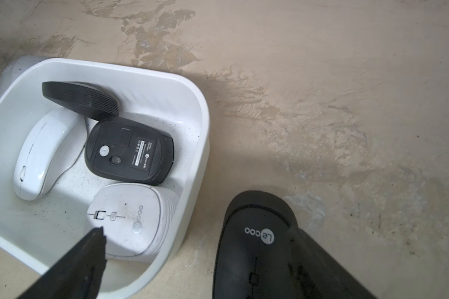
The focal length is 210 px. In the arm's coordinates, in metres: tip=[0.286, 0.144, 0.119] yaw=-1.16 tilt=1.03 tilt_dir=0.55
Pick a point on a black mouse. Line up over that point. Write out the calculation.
Black mouse: pixel (253, 248)
Spot straight below the gripper: (221, 251)
Gap right in the picture ≈ 0.025 m
Gap up in the picture ≈ 0.001 m
Picture right, in the arm's axes = (cos(yaw), sin(yaw)) = (cos(-1.16), sin(-1.16)) = (0.399, -0.917)
Picture up, in the arm's axes = (-sin(yaw), cos(yaw)) = (0.917, 0.399)
Move = gap right * picture right + gap up * picture up = 0.025 * (0.399, -0.917) + 0.001 * (0.917, 0.399) = (0.011, -0.023) m
Target = tip + move = (0.286, 0.144) + (0.011, -0.023) = (0.297, 0.121) m
Distance to move = sqrt(0.011^2 + (-0.023)^2) = 0.025 m
Lined up before the move (within 0.02 m)? 0.025 >= 0.02, so no
